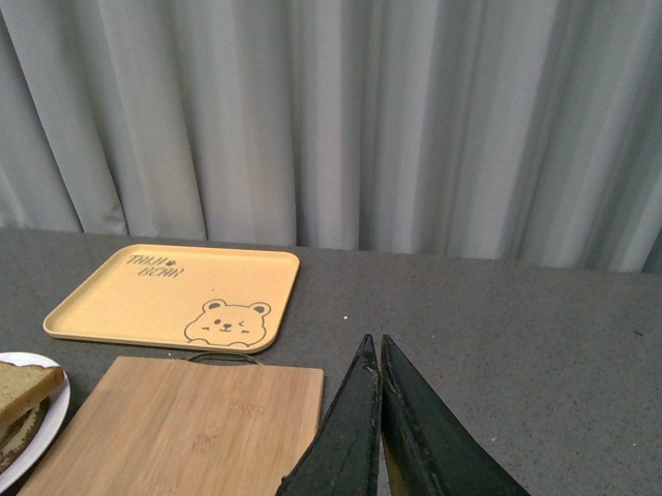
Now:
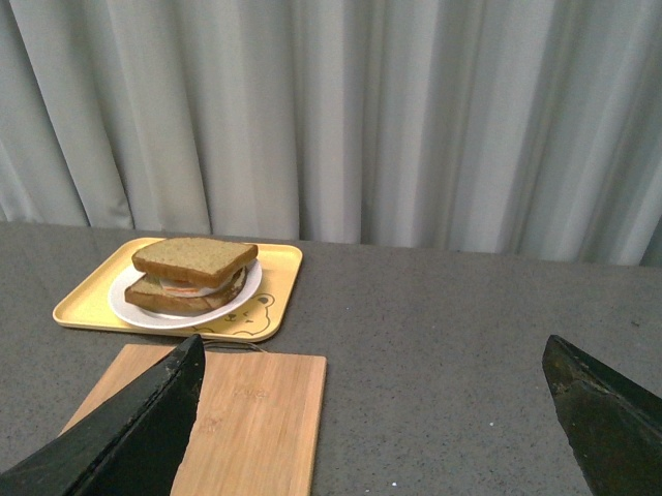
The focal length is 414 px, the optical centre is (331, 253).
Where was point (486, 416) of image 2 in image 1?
[488, 431]
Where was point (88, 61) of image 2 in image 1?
[80, 65]
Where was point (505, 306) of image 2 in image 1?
[506, 315]
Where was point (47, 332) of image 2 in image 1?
[37, 343]
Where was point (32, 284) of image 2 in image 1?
[23, 293]
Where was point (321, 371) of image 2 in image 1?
[318, 384]
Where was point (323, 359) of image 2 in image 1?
[320, 371]
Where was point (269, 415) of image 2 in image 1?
[264, 432]
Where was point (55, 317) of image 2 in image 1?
[45, 328]
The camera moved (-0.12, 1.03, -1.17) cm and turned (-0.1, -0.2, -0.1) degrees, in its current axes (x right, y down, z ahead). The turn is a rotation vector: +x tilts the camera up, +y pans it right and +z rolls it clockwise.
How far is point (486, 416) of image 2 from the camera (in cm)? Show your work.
In image 1: (488, 431)
Lens distortion: small
With the camera's turn undone = (488, 431) rotated by (0.1, 0.2, 0.1) degrees = (489, 431)
Shift in y = 431 − 416 = 15 px
Pixels from centre = 431 − 253 = 178 px
Depth = (focal length × move down − pixels from centre × move ahead) ÷ shift = (414 × 1.03 − 178 × (-1.17)) ÷ 15 = (426.42 − (-208.26)) ÷ 15 = 634.68 ÷ 15 = 42.3 cm
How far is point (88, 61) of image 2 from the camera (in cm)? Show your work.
In image 1: (80, 65)
Lens distortion: small
With the camera's turn undone = (80, 65) rotated by (0.1, 0.2, 0.1) degrees = (82, 64)
Shift in x = 82 − 88 = -6 px, too small to triangulate
Estimated depth ≈ 63.0 cm
